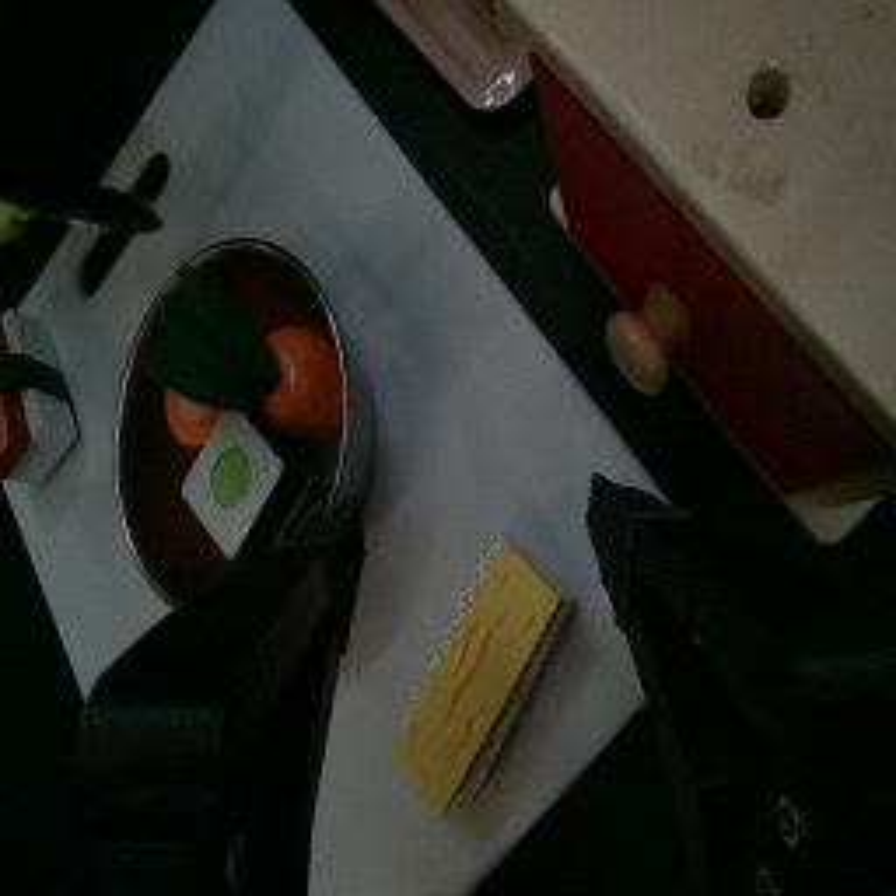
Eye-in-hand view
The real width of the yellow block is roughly 3.3 centimeters.
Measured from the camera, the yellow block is 19.2 centimeters away.
